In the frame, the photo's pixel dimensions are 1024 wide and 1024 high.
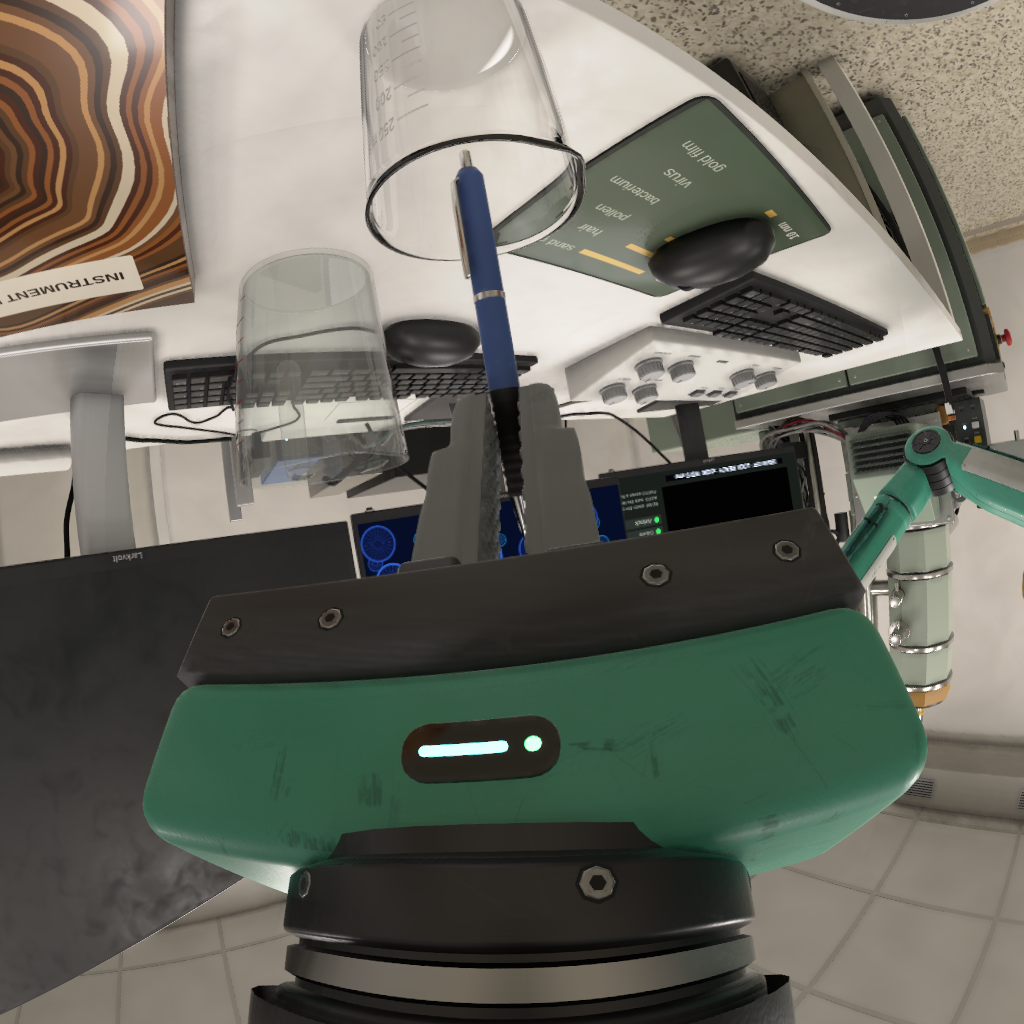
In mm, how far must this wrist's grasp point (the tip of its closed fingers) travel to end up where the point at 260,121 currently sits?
184

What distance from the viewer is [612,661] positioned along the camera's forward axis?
0.206 ft

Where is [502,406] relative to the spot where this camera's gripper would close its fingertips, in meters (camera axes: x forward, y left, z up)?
(-0.004, 0.002, 0.002)

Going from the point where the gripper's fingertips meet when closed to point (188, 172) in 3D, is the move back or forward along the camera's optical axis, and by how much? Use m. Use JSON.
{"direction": "forward", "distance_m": 0.020}

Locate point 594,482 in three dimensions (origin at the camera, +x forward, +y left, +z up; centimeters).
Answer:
(94.9, -15.3, 5.5)

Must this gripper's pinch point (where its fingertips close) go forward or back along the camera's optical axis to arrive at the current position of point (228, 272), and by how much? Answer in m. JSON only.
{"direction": "forward", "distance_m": 0.128}

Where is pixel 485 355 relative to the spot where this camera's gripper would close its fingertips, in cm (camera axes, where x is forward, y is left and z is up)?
(-0.4, 0.7, 1.9)

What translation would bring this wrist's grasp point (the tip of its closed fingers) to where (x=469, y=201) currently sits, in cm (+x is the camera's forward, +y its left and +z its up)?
(-1.2, 1.3, 7.2)

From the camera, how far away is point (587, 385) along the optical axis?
0.69 metres

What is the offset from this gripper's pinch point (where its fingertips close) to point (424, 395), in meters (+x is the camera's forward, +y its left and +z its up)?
(0.511, 0.116, 0.125)

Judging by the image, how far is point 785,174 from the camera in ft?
0.84

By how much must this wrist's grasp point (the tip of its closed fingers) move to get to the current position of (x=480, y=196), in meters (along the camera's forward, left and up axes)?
(-0.012, 0.009, 0.075)

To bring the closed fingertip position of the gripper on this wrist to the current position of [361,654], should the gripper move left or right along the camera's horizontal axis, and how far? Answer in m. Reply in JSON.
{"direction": "left", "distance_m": 0.021}

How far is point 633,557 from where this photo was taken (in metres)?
0.08

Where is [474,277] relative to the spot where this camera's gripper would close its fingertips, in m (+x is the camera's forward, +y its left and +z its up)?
(-0.008, 0.011, 0.045)

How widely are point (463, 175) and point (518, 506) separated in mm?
114

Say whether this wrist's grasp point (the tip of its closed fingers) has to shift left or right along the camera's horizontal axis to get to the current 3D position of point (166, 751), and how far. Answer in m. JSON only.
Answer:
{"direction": "left", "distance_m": 0.052}

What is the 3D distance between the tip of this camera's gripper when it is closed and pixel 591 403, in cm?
92.1
